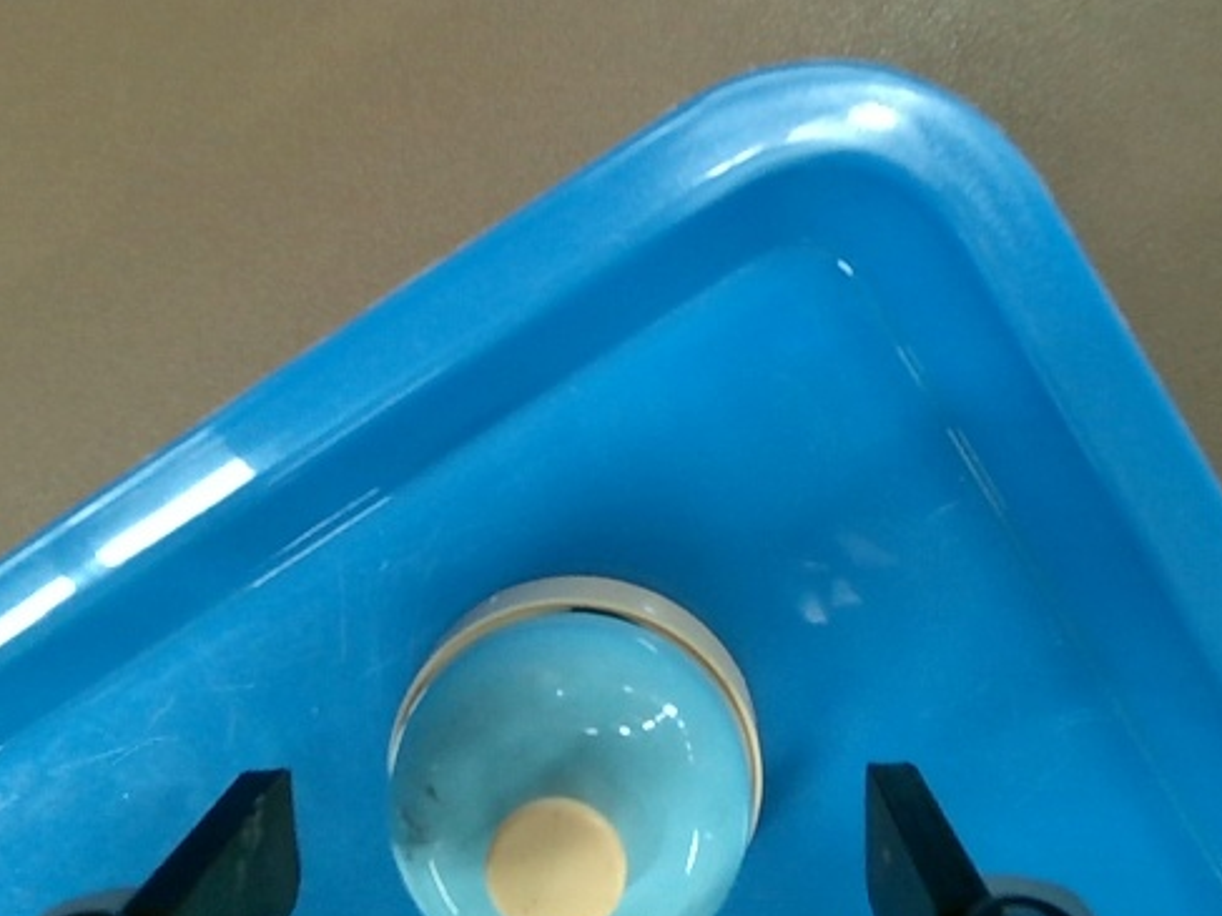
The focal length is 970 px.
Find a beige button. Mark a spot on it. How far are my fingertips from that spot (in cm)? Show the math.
Where the fingertips would meet: at (578, 784), depth ≈ 16.4 cm
Beige button: at (555, 859), depth ≈ 13.7 cm
Forward = object depth - fingertip depth = 13.7 - 16.4 = -2.7 cm
Right of the fingertips ≈ -0.1 cm
Down from the fingertips ≈ 0.1 cm
Total distance = sqrt(forward^2 + right^2 + down^2) = sqrt((-2.7)^2 + (-0.1)^2 + 0.1^2) = 2.7 cm
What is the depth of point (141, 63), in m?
0.172
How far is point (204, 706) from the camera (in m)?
0.180
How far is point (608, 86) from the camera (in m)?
0.170
